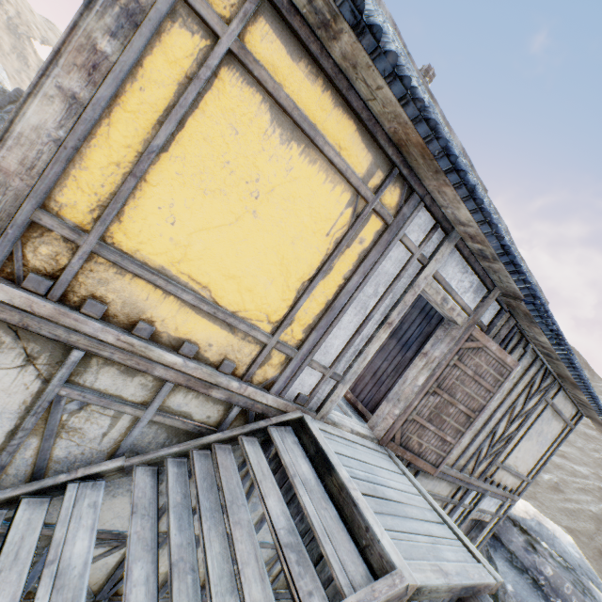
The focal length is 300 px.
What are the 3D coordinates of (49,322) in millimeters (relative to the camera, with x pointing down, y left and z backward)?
(157, 1863, -2229)

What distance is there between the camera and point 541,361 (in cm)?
586

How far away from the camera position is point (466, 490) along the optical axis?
6.46 metres

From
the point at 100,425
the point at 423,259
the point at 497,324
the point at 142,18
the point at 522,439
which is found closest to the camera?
the point at 142,18

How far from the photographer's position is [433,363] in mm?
4441

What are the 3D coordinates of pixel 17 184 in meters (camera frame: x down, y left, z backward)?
(-0.76, 1.85, -1.96)

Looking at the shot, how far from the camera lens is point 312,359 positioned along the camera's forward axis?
11.3 ft

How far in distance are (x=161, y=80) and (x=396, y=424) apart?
4.71 meters

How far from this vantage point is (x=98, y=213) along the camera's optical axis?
2191 mm

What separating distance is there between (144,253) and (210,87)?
134 centimetres

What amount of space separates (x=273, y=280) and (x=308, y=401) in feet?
5.28

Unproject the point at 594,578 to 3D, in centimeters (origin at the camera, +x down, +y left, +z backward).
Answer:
(779, -826, -846)

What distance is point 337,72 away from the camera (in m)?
2.49

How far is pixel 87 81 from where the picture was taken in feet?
6.34

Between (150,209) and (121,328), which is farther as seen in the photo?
(121,328)

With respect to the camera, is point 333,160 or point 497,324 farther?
point 497,324

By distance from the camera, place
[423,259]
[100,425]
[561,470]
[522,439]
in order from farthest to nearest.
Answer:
[561,470], [522,439], [423,259], [100,425]

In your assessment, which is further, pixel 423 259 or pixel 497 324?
pixel 497 324

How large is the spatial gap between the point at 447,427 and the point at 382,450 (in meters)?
1.15

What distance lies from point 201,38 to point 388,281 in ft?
9.06

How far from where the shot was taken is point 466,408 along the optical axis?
4.61m

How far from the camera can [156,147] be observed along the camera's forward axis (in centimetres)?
217

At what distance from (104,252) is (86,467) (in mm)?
1953
